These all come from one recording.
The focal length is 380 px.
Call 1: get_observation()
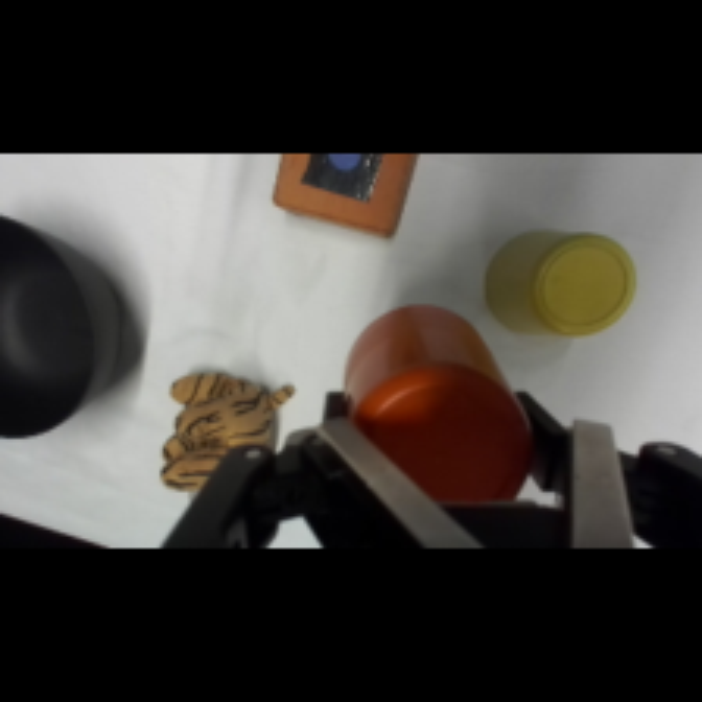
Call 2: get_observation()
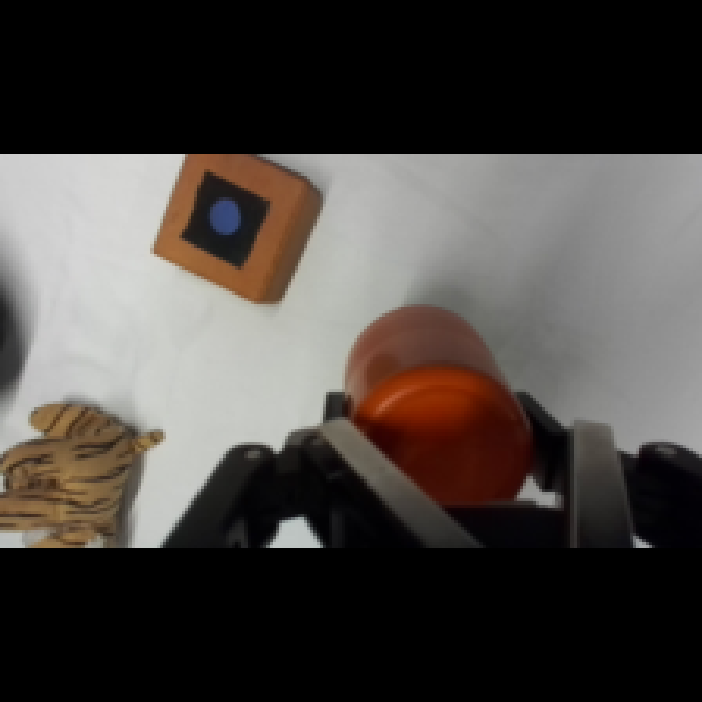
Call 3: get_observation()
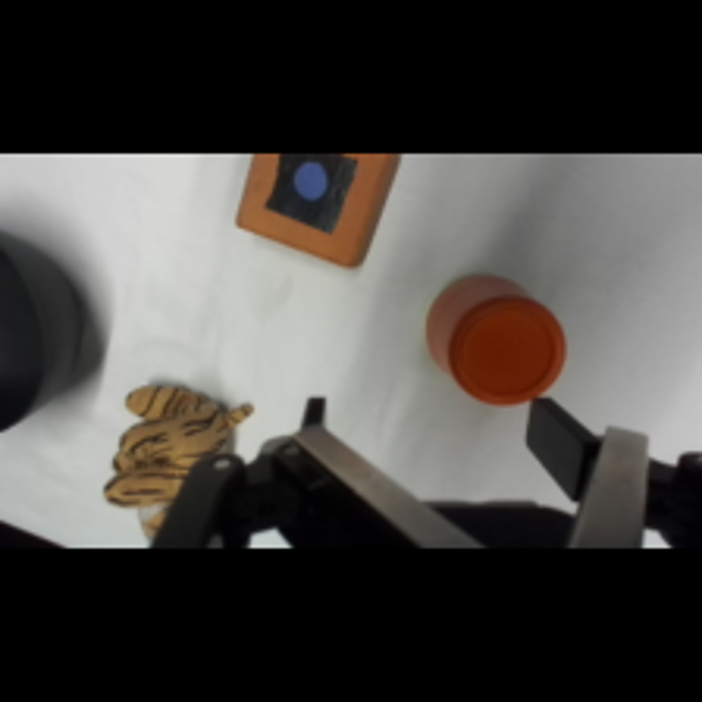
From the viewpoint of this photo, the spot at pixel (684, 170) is 24.7cm away.
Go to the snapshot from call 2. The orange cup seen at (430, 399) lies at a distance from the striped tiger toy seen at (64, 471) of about 27.8cm.
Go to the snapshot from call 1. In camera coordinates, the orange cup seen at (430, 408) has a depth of 12.0cm.
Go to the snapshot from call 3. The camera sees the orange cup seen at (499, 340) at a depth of 20.9cm.
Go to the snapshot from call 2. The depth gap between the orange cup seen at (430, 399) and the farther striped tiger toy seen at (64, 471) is 14.5cm.
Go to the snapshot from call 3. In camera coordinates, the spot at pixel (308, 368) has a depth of 31.2cm.
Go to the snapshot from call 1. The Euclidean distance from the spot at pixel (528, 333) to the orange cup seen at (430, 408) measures 18.6cm.
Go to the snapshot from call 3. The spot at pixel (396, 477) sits 32.1cm from the camera.
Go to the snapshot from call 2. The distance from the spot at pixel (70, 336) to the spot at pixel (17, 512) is 13.9cm.
